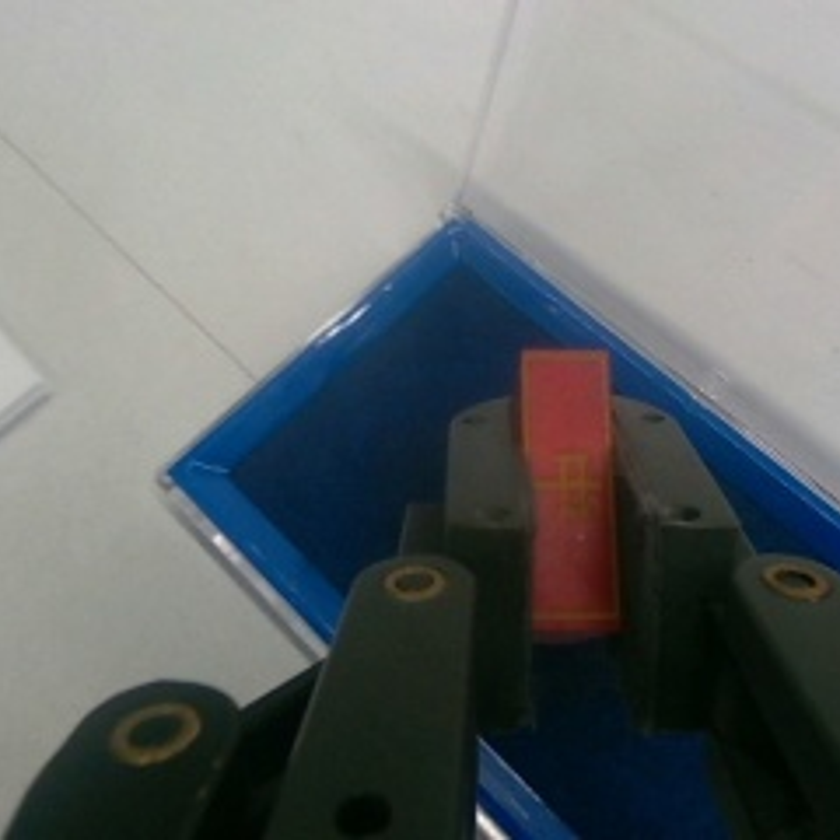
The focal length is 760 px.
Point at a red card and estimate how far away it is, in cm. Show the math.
Location: (572, 488)
Opposite edges: (564, 350), (573, 637)
Apparent size = √((573 − 564)² + (637 − 350)²) = 287 px
Physical size ≈ 3.5 cm
Distance = focal length × physical size ÷ apparent size = 760 × 3.5 ÷ 287 = 9.3 cm
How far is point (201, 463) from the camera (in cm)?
14.8
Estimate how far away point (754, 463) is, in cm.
14.5
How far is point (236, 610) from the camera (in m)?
0.153
